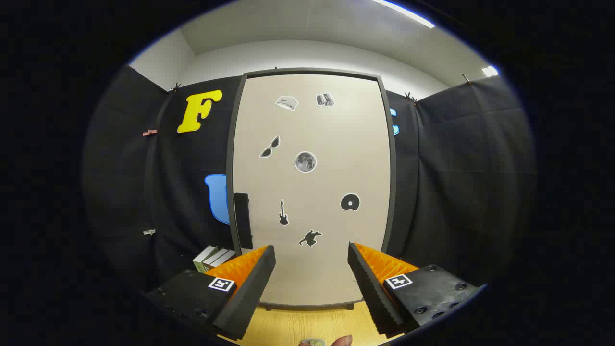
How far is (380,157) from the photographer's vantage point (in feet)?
1.07

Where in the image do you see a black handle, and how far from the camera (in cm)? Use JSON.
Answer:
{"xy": [242, 220], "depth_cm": 30.4}

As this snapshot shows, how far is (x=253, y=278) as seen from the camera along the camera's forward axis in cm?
8.9

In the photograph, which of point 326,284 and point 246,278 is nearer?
point 246,278

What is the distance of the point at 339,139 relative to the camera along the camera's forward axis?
0.32 m

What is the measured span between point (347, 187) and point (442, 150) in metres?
0.91

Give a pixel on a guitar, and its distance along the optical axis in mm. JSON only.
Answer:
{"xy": [283, 214], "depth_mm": 319}

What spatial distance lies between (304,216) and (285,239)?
0.250 ft

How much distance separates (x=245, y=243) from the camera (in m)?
0.30

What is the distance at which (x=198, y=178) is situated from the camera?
66.0cm

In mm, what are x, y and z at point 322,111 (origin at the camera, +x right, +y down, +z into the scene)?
(23, -171, 319)

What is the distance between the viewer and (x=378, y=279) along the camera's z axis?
0.08 m

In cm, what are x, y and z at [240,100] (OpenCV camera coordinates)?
(-17.3, -22.0, 31.0)

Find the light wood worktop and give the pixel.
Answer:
(308, 324)

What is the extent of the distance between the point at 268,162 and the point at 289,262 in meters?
0.27

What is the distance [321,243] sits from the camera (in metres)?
0.33

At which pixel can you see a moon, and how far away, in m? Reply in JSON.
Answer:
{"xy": [305, 161], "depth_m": 0.320}

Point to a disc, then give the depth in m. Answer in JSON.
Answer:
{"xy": [350, 202], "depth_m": 0.326}

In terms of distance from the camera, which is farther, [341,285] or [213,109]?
[213,109]

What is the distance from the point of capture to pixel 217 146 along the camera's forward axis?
680mm

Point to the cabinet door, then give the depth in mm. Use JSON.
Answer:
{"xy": [332, 144], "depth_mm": 322}

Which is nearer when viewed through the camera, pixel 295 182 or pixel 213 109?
pixel 295 182

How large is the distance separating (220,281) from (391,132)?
0.41m
